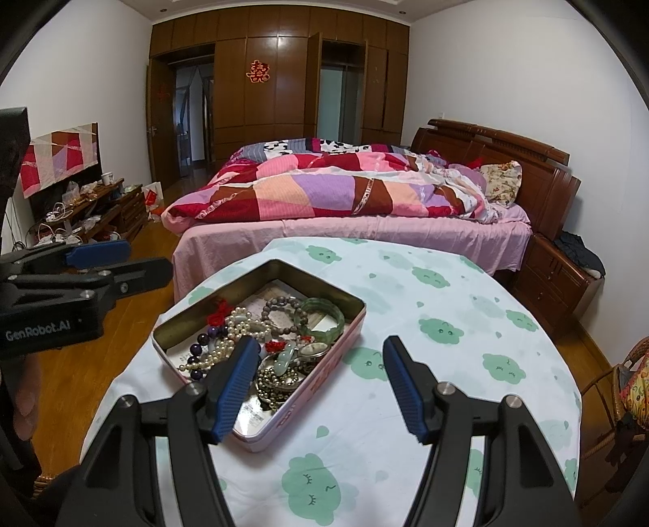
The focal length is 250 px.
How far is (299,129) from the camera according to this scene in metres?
2.836

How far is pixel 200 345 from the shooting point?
0.230 metres

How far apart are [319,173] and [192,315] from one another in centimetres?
92.7

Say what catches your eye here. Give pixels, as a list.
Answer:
- brown bead bracelet (283, 310)
- pearl necklace (227, 352)
- cluttered low cabinet (89, 214)
- pink rectangular tin (324, 372)
- green jade bangle (324, 318)
- nightstand (556, 279)

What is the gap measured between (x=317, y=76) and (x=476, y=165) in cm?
206.6

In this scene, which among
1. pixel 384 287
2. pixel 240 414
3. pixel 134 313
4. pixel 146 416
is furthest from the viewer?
pixel 134 313

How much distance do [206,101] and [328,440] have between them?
201.40 inches

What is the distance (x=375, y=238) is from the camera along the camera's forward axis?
95.2 cm

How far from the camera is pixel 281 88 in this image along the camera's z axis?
245.5 cm

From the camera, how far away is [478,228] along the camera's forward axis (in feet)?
3.475

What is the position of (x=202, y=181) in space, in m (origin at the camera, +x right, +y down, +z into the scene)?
(-1.718, -1.435, 3.263)

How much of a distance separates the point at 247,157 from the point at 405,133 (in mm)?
2580

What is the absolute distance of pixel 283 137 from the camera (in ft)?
9.361

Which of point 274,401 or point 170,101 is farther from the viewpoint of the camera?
point 170,101

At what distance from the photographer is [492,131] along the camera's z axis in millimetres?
1412

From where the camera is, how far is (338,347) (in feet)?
0.760

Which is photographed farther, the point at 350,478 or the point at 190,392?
the point at 350,478

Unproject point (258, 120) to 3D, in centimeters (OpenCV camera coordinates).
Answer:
(-74.2, -198.8, 265.1)
